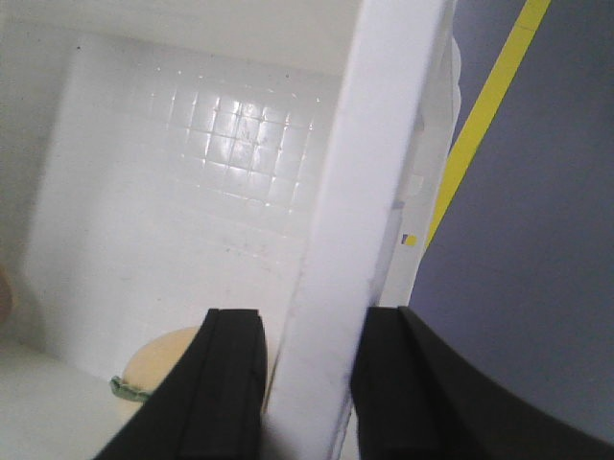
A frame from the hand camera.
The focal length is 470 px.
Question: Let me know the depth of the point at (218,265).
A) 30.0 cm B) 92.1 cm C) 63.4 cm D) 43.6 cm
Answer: D) 43.6 cm

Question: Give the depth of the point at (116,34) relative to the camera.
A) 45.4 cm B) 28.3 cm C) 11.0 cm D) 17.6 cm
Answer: A) 45.4 cm

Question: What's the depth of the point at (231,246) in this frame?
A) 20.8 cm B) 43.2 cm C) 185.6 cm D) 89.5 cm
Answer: B) 43.2 cm

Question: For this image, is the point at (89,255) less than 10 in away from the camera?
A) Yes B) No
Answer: B) No

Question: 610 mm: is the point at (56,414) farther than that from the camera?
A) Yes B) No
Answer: B) No

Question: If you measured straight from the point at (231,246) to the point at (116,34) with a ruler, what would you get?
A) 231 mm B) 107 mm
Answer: A) 231 mm

